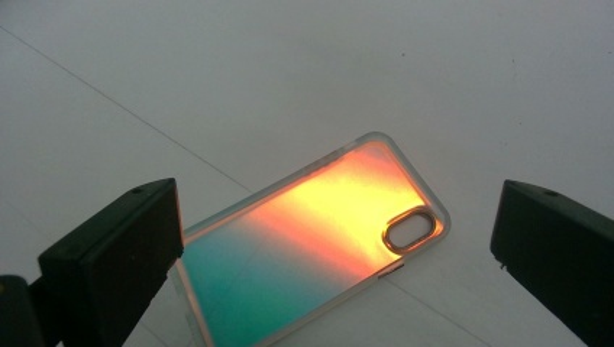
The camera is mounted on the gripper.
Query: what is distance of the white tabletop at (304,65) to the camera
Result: 22.8 centimetres from the camera.
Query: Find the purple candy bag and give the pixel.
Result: I don't see a purple candy bag.
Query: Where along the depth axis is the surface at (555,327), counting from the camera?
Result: The camera is 15.6 centimetres from the surface at (555,327).
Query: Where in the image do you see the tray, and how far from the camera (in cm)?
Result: I don't see the tray anywhere in the frame.
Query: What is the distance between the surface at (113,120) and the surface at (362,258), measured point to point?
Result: They're about 19.3 centimetres apart.
